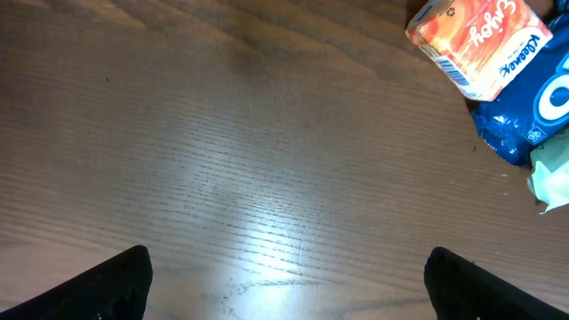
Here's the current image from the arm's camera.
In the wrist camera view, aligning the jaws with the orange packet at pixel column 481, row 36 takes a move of 118 mm right and 63 mm up.
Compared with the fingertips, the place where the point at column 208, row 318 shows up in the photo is lower.
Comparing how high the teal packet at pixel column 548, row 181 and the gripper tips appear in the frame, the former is higher.
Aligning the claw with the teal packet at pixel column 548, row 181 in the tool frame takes 182 mm right and 28 mm down.
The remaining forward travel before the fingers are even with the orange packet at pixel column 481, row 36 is 117 mm.
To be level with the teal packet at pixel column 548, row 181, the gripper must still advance 101 mm.
